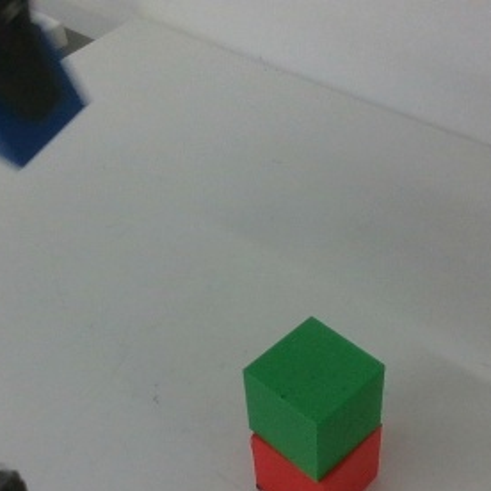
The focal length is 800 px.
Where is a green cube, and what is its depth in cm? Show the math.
Location: (313, 379)
Opposite edges: (264, 354), (365, 436)
Span in the image = √((365 − 264)² + (436 − 354)²) = 130 px
True span ≈ 6.8 cm
Depth = focal length × true span ÷ span in the image = 800 × 6.8 ÷ 130 = 41.8 cm
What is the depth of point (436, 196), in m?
0.627
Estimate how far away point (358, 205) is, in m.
0.625
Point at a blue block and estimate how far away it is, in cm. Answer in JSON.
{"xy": [13, 134], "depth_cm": 35.1}
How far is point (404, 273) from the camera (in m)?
0.575
